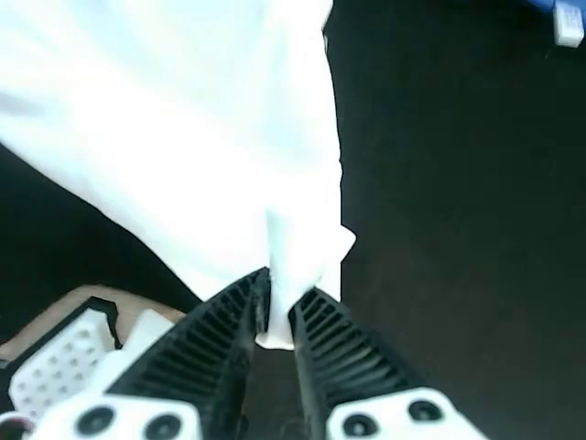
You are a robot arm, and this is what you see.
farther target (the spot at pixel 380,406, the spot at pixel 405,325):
The spot at pixel 405,325
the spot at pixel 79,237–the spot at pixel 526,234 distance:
26 centimeters
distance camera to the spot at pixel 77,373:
22 centimeters
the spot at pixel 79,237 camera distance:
21 centimeters
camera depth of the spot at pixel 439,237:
25 centimeters
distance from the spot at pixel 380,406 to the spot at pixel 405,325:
19 centimeters
